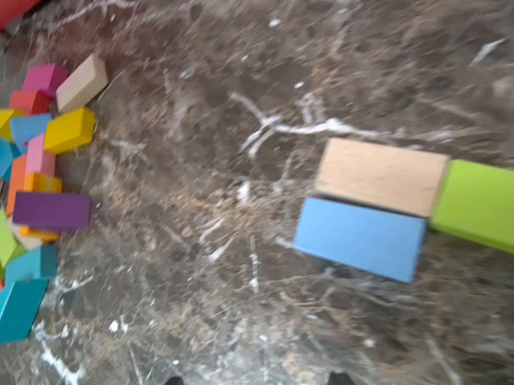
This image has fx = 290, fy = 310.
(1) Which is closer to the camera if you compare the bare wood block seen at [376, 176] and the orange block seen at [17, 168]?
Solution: bare wood block
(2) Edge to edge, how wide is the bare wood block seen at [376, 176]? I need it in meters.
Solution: 0.030
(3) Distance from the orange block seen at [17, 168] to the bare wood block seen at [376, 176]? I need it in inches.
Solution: 14.6
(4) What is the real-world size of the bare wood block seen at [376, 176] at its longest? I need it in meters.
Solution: 0.059
